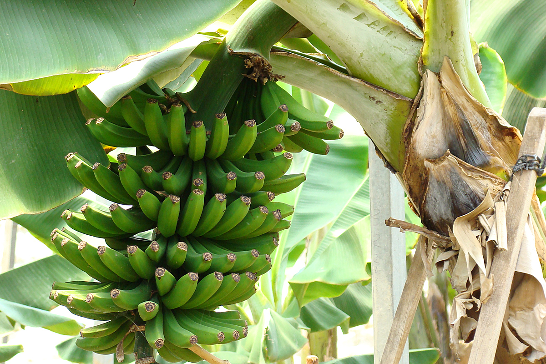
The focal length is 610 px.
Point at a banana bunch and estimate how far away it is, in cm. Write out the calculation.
Position in the image: (180, 215)
Edges: (93, 350), (268, 84)
Apparent size = √((268 - 93)² + (350 - 84)²) = 318 px
Physical size ≈ 73.9 cm
Distance = focal length × physical size / apparent size = 610 × 73.9 / 318 = 141.8 cm
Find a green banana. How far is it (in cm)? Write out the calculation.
Position in the image: (115, 134)
Edges: (85, 123), (150, 144)
Apparent size = √((150 - 85)² + (144 - 123)²) = 68 px
Physical size ≈ 16.7 cm
Distance = focal length × physical size / apparent size = 610 × 16.7 / 68 = 149.8 cm
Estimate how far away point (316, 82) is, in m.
1.60
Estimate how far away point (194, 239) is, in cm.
145.8
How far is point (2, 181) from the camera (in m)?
1.54
